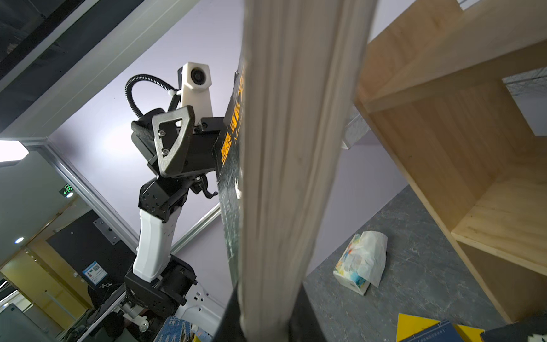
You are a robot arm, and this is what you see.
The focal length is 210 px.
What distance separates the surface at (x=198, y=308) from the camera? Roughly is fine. 48 cm
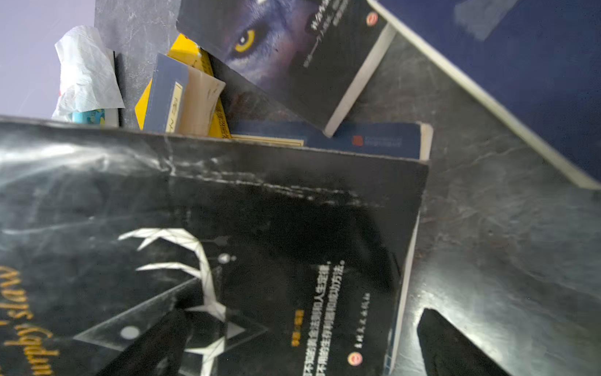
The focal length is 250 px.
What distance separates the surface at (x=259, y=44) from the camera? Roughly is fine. 18 cm
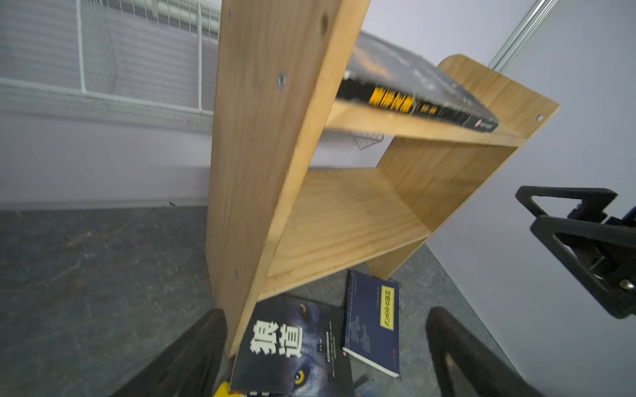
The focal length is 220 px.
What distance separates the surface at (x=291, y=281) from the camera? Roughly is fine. 28 cm
